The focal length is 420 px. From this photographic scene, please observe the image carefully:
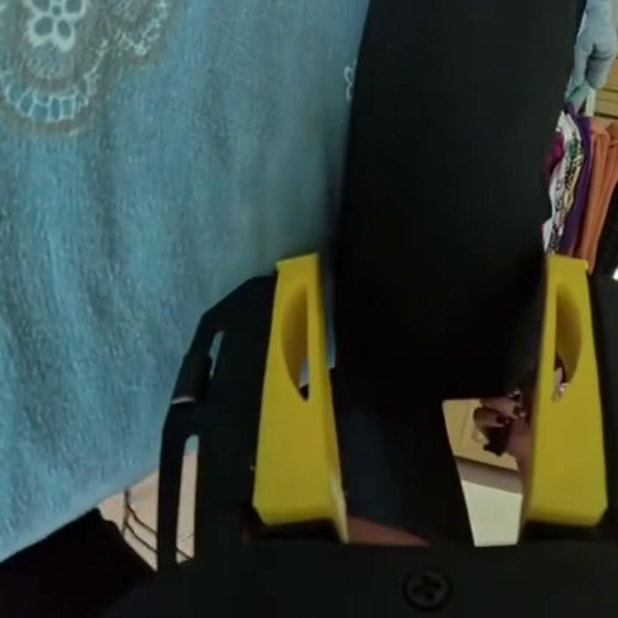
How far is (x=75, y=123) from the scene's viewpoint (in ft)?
0.318

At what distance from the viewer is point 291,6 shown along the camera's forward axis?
0.503 feet

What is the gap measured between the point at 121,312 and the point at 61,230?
3.1 cm

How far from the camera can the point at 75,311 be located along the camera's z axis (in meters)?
0.109

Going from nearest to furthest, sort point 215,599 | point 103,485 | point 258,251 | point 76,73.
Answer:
1. point 215,599
2. point 76,73
3. point 103,485
4. point 258,251

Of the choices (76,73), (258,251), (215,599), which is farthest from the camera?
(258,251)

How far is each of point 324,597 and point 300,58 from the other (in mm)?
189

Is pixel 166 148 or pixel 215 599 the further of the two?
pixel 166 148

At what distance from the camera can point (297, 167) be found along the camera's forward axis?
18.1 centimetres

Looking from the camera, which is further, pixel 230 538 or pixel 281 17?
pixel 281 17

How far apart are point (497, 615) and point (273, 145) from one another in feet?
0.553

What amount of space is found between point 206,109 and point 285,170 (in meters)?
0.049

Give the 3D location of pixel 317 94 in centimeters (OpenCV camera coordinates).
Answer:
(0.0, -9.9, 18.1)

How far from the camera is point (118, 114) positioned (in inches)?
4.25

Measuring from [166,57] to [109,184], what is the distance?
0.043m

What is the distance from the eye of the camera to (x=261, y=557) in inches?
2.25

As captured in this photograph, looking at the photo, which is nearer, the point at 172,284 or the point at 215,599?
the point at 215,599

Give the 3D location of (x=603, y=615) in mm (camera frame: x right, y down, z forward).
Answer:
(35, 43, 38)

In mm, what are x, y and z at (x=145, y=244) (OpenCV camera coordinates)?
(-51, -19, 127)

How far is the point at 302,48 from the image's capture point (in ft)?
0.545

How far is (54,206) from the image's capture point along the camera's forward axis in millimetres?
98

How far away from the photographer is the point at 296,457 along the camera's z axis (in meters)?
0.077

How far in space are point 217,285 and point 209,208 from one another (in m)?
0.028
